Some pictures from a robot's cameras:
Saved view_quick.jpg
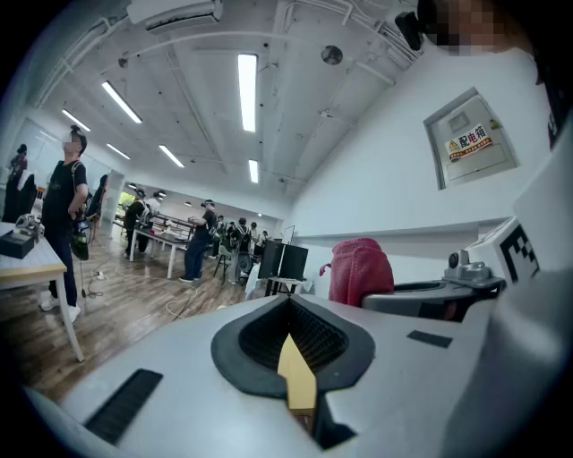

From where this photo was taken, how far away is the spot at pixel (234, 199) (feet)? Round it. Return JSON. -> {"estimate_ft": 16}
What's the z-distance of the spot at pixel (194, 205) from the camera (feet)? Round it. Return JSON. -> {"estimate_ft": 16}
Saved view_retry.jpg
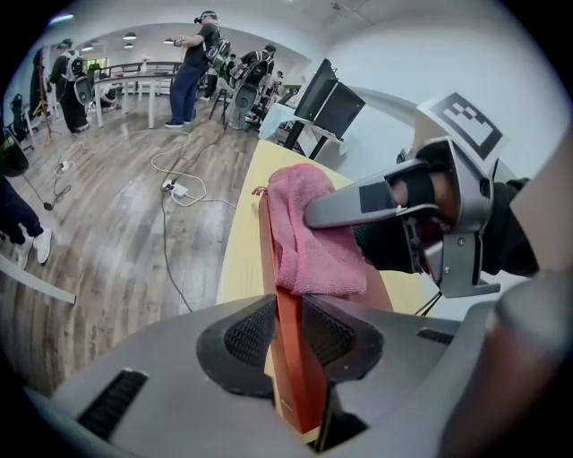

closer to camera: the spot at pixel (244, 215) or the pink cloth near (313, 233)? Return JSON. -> {"estimate": "pink cloth near (313, 233)"}
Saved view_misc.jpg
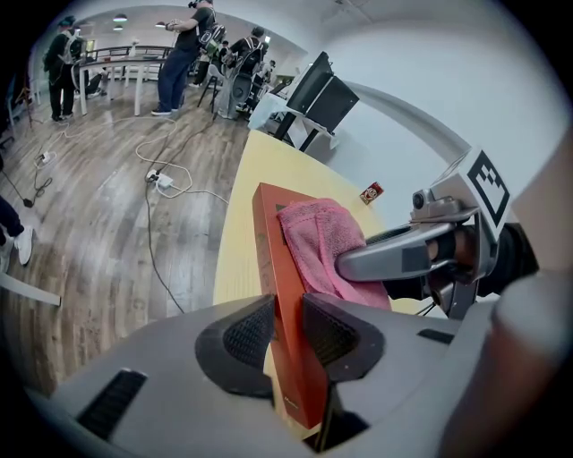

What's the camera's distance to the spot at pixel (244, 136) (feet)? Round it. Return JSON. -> {"estimate_ft": 6}
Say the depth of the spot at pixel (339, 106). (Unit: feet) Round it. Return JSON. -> {"estimate_ft": 3}
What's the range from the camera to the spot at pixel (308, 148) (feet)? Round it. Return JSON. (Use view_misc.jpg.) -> {"estimate_ft": 6}
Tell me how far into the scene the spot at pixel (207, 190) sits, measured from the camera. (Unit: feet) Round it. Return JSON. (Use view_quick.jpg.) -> {"estimate_ft": 15}
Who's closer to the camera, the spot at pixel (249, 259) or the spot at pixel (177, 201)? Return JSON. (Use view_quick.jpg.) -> {"estimate": "spot at pixel (249, 259)"}
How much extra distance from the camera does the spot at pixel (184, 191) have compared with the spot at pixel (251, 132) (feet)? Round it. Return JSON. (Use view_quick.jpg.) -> {"estimate_ft": 6}
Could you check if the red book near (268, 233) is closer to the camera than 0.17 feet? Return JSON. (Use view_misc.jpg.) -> {"estimate": false}
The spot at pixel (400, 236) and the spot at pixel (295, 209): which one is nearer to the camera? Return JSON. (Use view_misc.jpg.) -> {"estimate": "spot at pixel (400, 236)"}
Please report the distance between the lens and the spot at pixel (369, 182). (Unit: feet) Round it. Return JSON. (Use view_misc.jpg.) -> {"estimate_ft": 4}
